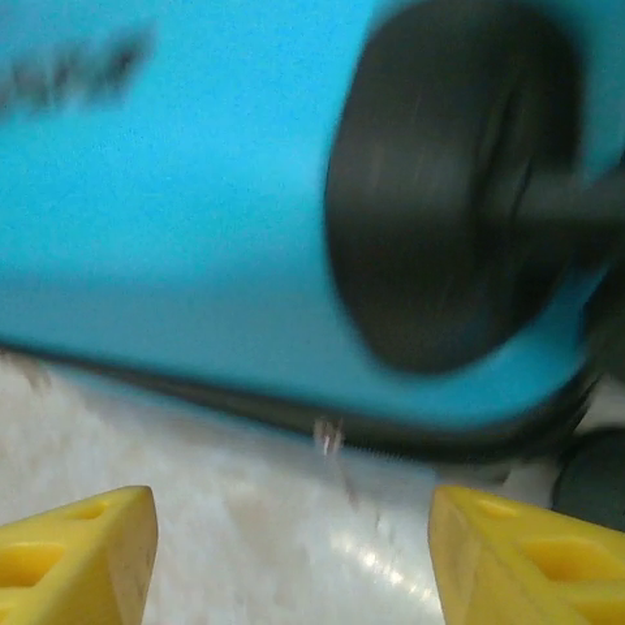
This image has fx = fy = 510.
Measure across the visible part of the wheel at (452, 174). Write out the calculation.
Actual span: about 7.2 cm
Endpoints: (332, 271), (579, 73)
Span in pixels = sqrt((579 - 332)^2 + (271 - 73)^2) = 317 px
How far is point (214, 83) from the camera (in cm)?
12.6
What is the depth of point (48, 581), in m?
0.062
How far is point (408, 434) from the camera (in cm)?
16.4
